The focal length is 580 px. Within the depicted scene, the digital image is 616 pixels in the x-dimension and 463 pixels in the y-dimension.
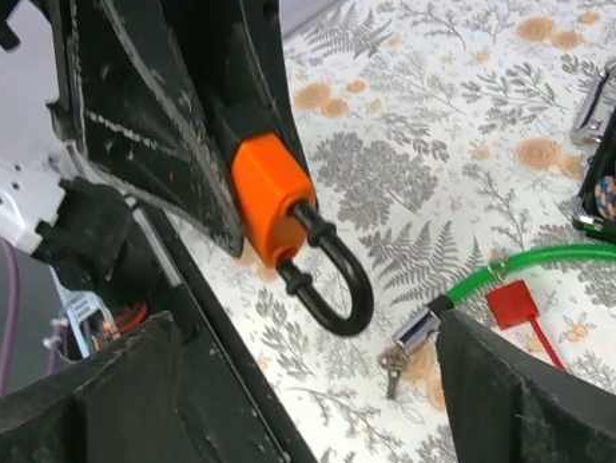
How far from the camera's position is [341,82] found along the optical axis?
0.708 metres

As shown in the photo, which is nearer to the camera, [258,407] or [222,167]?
[222,167]

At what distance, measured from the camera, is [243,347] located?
1.791 feet

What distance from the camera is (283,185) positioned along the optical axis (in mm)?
181

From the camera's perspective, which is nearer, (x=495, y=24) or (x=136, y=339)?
(x=136, y=339)

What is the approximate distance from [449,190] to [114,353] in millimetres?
497

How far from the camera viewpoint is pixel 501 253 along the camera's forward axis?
0.512 metres

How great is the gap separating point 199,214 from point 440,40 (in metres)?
0.569

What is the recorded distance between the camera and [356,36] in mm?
748

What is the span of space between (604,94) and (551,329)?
260 mm

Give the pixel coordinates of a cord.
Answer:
(512, 304)

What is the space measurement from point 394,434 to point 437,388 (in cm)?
5.0

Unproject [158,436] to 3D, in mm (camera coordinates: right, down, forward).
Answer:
(-33, 45, 125)

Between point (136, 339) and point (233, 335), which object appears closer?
point (136, 339)

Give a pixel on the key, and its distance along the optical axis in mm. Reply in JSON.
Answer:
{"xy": [393, 367], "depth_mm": 481}

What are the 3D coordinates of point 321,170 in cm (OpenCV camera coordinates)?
(1.4, -6.6, 63.8)

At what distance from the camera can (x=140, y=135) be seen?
0.215 meters

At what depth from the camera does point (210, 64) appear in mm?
233

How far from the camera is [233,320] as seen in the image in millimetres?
565
